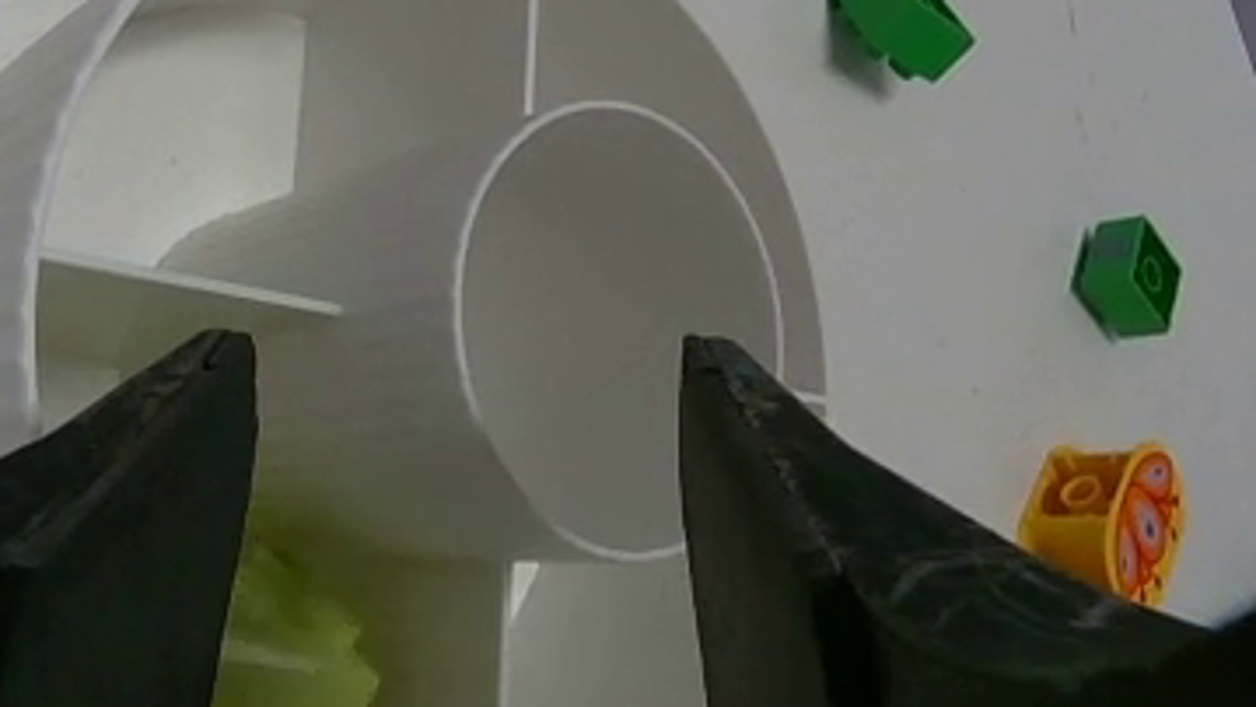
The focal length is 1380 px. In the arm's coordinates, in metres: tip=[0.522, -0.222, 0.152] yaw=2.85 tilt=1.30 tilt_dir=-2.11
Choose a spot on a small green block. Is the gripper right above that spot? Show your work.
Small green block: at (1124, 271)
Spot straight below the gripper: (8, 472)
Gap right in the image: about 0.386 m
Gap up in the image: about 0.101 m
Image right, in the arm's axes = (cos(yaw), sin(yaw)) = (cos(2.85), sin(2.85)) = (-0.958, 0.287)
Image up, in the arm's axes = (-sin(yaw), cos(yaw)) = (-0.287, -0.958)
Move = gap right * image right + gap up * image up = 0.386 * (-0.958, 0.287) + 0.101 * (-0.287, -0.958) = (-0.399, 0.014) m
Goal = tip + move = (0.522, -0.222) + (-0.399, 0.014) = (0.123, -0.208) m
Distance to move = sqrt((-0.399)^2 + 0.014^2) = 0.399 m
Lined up (within 0.02 m)? 0.399 >= 0.02, so no
